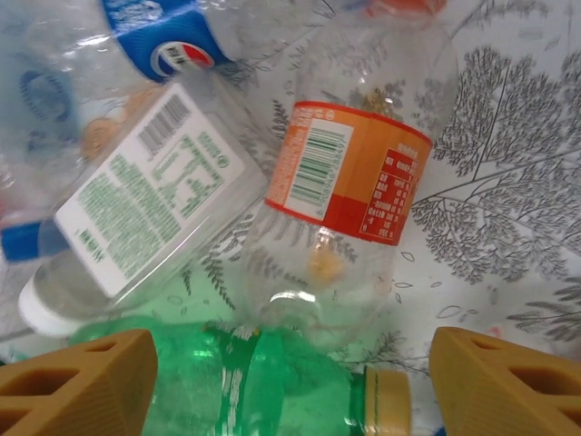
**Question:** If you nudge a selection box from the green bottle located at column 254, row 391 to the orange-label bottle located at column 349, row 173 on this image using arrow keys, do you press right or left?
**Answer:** right

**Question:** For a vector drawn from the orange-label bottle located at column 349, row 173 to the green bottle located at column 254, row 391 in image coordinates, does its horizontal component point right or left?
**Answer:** left

